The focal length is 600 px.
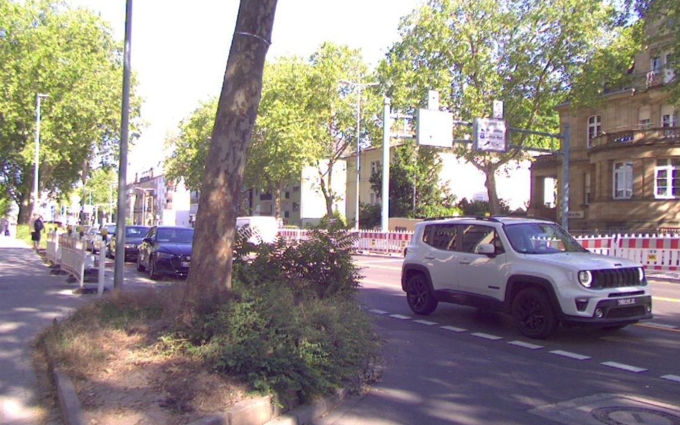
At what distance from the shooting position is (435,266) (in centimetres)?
1069

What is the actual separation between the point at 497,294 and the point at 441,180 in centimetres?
5523

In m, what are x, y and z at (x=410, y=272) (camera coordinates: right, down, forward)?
(1.28, 1.09, 11.48)

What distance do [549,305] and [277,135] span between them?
48.2 meters

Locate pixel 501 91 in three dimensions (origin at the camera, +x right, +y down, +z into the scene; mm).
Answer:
(8708, -6386, 34324)

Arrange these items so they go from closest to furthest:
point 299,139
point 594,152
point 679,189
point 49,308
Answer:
1. point 49,308
2. point 679,189
3. point 594,152
4. point 299,139

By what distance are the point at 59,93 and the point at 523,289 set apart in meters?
44.1

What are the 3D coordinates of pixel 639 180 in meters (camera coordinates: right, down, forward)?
(17.55, -1.81, 38.00)

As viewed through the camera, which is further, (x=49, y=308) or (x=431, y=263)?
(x=431, y=263)

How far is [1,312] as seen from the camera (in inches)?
341

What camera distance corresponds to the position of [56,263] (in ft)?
57.4

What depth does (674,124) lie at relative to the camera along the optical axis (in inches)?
1462

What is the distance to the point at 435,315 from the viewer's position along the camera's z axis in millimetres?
10623

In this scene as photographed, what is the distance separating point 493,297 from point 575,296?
1.35m

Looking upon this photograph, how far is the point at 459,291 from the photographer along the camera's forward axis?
10170 mm

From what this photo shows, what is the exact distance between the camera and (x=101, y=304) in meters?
8.33

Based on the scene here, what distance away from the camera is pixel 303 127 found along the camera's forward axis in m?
54.0

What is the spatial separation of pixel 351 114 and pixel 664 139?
25.9m

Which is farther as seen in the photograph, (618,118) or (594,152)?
(618,118)

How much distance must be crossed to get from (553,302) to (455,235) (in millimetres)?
2193

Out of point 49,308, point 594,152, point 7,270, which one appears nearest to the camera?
point 49,308

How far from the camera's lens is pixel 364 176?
225 ft

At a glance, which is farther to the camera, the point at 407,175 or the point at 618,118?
the point at 407,175
